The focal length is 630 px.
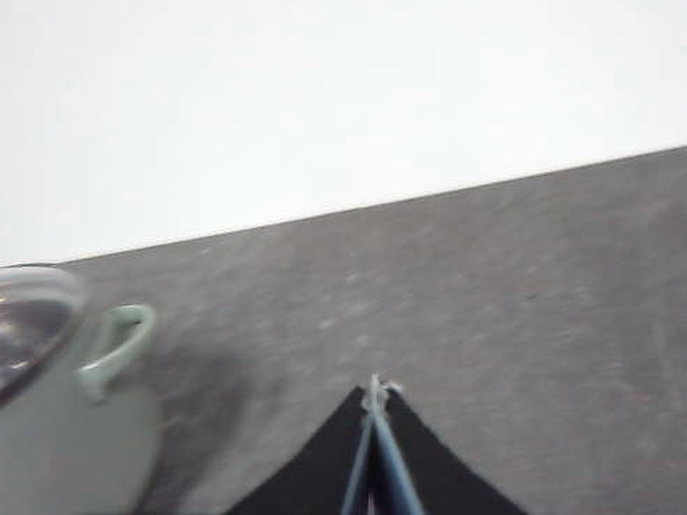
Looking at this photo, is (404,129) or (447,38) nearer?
(447,38)

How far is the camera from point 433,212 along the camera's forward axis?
2.423 ft

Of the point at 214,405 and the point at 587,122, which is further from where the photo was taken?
the point at 587,122

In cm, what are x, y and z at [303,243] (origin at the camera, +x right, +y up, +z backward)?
(-4.7, 1.7, -75.1)

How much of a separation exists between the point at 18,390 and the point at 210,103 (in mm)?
517

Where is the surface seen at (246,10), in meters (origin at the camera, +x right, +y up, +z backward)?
(-0.108, 0.278, -0.729)

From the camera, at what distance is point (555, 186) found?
28.38 inches

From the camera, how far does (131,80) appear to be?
2.567 feet

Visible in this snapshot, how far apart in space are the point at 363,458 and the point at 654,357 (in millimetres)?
386

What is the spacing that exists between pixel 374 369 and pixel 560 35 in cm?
44.5

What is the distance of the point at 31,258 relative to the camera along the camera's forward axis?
914 millimetres

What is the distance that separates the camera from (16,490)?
0.330m

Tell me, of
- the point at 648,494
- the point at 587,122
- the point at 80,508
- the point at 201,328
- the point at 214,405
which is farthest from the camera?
the point at 587,122

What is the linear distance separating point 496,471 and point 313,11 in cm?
54.8

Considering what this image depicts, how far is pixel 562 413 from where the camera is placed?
400mm

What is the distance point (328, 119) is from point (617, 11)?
0.343m

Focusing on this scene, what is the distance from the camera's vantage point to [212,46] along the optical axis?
75.3 centimetres

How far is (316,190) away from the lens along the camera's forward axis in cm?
81.7

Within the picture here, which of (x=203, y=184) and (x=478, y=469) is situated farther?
(x=203, y=184)

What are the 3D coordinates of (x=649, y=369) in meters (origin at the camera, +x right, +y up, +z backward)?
(0.208, -0.076, -0.416)

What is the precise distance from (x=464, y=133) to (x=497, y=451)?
1.527 feet

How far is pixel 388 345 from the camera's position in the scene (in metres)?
0.520

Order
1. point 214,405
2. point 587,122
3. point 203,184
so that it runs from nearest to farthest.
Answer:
1. point 214,405
2. point 587,122
3. point 203,184
